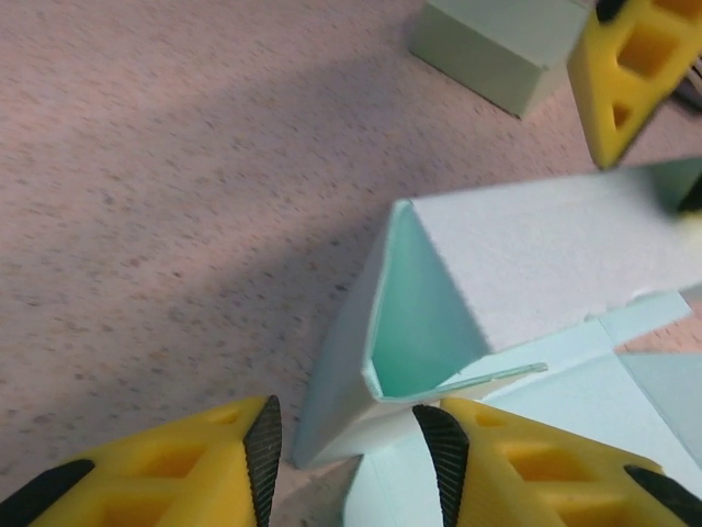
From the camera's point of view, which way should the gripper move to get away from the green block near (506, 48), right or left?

Left.

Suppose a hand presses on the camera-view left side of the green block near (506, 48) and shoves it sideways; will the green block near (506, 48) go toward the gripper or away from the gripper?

Away from the gripper.

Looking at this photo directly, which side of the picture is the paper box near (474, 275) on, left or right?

Right.

